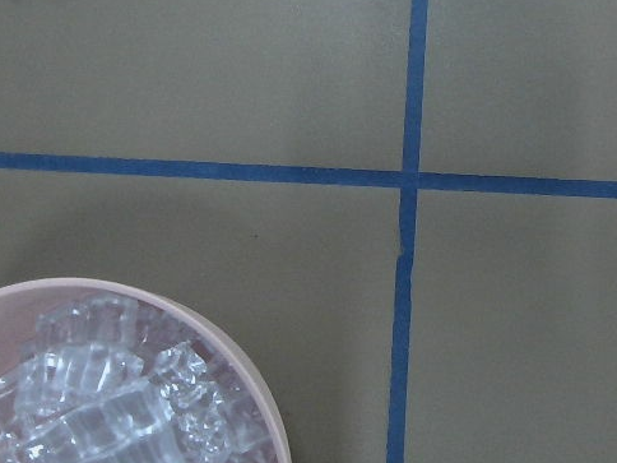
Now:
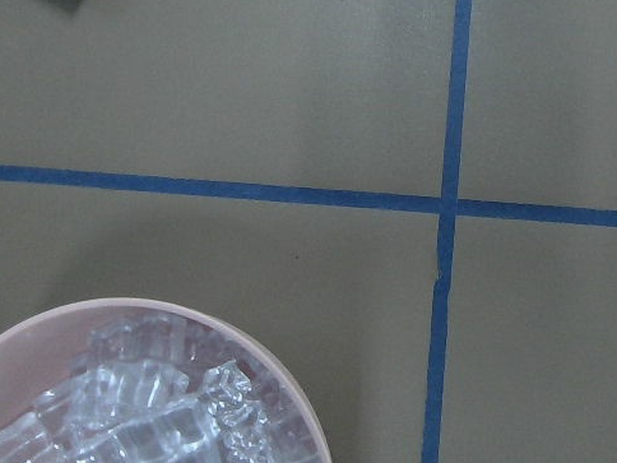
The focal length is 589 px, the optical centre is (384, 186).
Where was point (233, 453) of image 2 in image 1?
[189, 436]
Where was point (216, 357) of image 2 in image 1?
[169, 339]
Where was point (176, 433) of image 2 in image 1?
[128, 417]
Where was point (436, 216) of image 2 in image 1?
[397, 190]
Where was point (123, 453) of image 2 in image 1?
[73, 440]
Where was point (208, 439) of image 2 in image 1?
[161, 422]
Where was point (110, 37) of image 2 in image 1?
[57, 15]
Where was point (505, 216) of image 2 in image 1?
[468, 188]
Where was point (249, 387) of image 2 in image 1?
[204, 368]
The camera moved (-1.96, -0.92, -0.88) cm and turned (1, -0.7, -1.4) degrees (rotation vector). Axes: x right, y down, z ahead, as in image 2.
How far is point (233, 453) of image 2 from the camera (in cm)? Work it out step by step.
Match in image 1: (189, 436)
Lens distortion: small
Without the rotation = (189, 436) rotated by (-1, 0.7, 1.4) degrees = (189, 442)
Shift in x = 189 - 233 = -44 px
Pixels from centre = 189 - 384 = -195 px
Depth = (focal length · move right - pixels from centre · move ahead) / shift = (589 · (-1.96) - (-195) · (-0.88)) / (-44) = (-1154.44 - 171.6) / (-44) = -1326.04 / (-44) = 30.1 cm
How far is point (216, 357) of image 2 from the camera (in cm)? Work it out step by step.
Match in image 1: (169, 339)
Lens distortion: small
Without the rotation = (169, 339) rotated by (-1, 0.7, 1.4) degrees = (172, 344)
Shift in x = 172 - 216 = -44 px
Pixels from centre = 172 - 384 = -212 px
Depth = (focal length · move right - pixels from centre · move ahead) / shift = (589 · (-1.96) - (-212) · (-0.88)) / (-44) = (-1154.44 - 186.56) / (-44) = -1341 / (-44) = 30.5 cm
